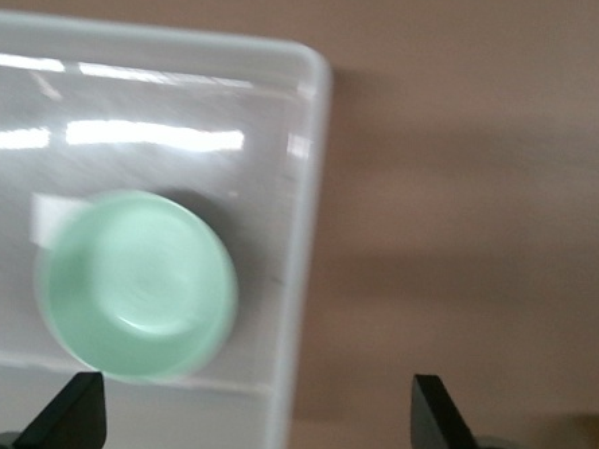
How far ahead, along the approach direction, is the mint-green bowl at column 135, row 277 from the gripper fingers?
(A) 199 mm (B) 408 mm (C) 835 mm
A
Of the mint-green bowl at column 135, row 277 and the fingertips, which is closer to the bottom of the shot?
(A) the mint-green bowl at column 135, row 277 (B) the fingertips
B
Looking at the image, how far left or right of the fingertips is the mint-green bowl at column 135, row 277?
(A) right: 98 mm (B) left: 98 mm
B
